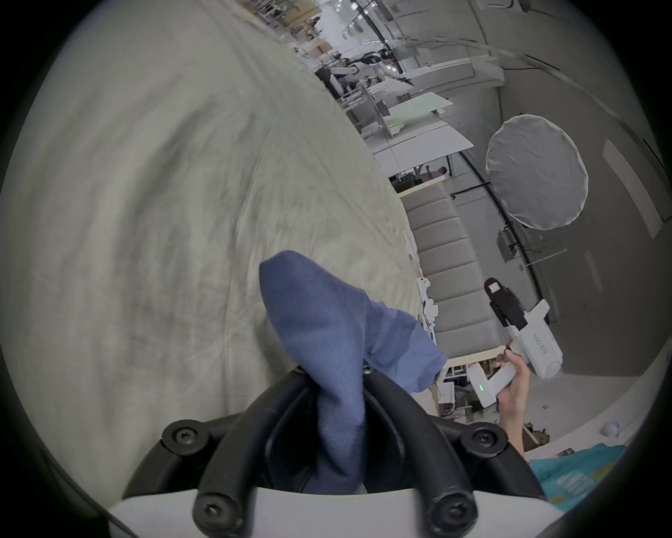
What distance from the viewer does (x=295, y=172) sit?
22.1 cm

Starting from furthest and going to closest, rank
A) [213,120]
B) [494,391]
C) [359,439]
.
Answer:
[494,391] → [213,120] → [359,439]

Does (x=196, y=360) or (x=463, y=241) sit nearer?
(x=196, y=360)

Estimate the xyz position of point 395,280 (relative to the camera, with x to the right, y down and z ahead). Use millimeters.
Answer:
(154, 28, 506)

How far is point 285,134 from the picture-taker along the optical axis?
0.735ft

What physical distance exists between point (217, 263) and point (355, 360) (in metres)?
0.10

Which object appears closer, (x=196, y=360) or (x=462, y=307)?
(x=196, y=360)

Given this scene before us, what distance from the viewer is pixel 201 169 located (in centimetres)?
10.8

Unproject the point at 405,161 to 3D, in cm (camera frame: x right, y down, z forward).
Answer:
(109.1, -170.8, 273.3)

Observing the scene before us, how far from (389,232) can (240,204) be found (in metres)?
0.55

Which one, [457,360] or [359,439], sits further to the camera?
[457,360]

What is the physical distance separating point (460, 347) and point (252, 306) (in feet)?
3.48

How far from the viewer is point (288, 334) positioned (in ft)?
0.28

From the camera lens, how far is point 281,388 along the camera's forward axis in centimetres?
7.3

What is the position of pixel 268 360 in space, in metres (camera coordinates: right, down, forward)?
(-0.045, 0.061, 0.121)

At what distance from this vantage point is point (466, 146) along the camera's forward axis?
2.12m

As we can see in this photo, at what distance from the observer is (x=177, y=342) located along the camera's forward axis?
0.07 metres

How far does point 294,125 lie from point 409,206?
46.70 inches

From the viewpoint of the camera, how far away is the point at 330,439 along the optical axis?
64 millimetres

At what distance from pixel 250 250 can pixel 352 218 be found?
24.5 cm

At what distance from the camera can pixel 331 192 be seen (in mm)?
299

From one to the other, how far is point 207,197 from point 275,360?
0.12 metres

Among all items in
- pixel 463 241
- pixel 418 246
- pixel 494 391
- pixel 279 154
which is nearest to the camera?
pixel 279 154
